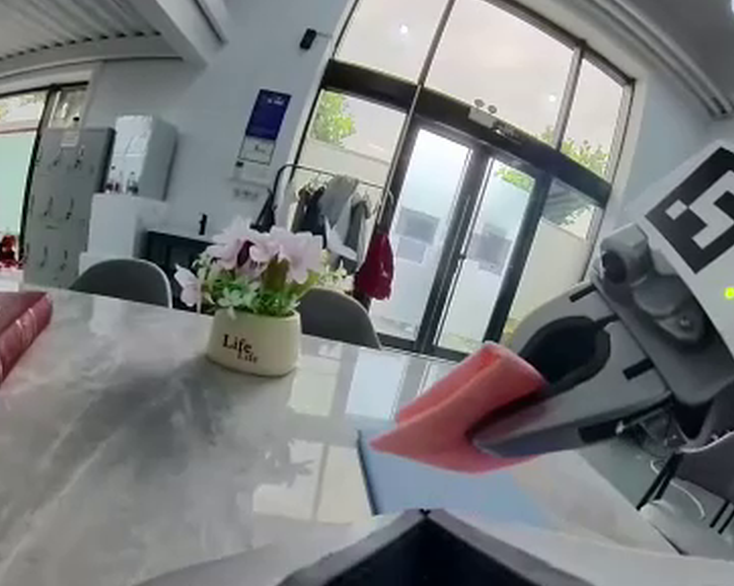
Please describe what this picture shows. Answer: The picture shows an indoor room with a marble-patterned table, a pot of flowers, and robotic grippers in front of large glass doors.
The point at (230, 509) — depth, in m? Answer: Roughly 0.17 m from the viewpoint.
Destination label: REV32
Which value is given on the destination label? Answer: The destination label gives the value REV32.
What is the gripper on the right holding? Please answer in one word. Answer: Cloth
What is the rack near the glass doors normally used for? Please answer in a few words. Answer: Hanging coats and other clothes
How far off is the cloth at (455, 410) from whoever took this picture, in m? Answer: 0.14 m or so.
